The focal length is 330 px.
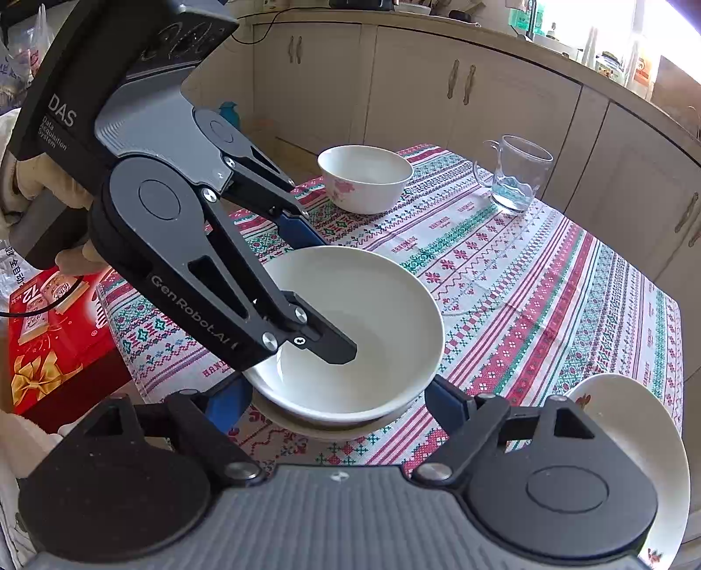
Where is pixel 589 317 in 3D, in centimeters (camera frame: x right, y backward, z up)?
(27.5, -28.1, -1.8)

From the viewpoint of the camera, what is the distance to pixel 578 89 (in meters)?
0.555

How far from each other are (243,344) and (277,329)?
2.3 centimetres

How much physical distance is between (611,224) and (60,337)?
4.225ft

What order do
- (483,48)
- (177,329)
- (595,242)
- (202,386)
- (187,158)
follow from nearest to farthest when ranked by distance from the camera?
(187,158) < (202,386) < (177,329) < (595,242) < (483,48)

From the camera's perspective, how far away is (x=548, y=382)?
0.743 feet

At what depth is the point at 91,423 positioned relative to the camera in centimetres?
6.2

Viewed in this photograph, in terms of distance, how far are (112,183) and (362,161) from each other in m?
0.353

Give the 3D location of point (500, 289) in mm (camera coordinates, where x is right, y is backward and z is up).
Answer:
(161, -299, 12)

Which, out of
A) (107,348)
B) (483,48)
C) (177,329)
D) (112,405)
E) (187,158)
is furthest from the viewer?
(483,48)

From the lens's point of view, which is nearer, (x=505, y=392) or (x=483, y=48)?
(x=505, y=392)

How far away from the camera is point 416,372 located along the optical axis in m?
0.148

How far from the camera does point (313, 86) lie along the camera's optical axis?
4.061ft

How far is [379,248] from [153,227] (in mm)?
261

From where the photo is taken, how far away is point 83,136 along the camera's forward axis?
73 mm

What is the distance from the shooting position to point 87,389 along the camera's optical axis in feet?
1.080

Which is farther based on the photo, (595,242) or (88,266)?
(595,242)

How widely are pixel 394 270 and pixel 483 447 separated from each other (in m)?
0.125

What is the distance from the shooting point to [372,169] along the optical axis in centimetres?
38.6

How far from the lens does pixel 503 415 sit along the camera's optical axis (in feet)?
0.258

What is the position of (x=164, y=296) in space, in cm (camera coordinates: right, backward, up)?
(-5.4, -9.0, 0.2)

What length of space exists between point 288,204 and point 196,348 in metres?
0.132

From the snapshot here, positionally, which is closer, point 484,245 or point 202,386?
point 202,386
